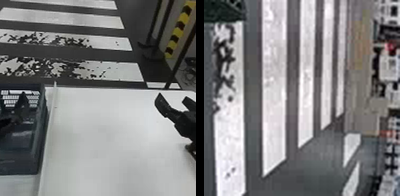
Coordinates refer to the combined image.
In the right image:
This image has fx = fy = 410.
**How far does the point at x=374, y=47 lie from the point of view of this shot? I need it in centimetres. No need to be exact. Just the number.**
909

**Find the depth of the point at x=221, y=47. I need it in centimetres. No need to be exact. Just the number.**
257

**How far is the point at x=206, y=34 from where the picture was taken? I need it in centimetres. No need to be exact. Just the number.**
239

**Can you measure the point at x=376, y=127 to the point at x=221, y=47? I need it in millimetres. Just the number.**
4472

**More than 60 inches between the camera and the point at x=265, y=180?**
yes

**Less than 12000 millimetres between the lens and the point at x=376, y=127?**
yes

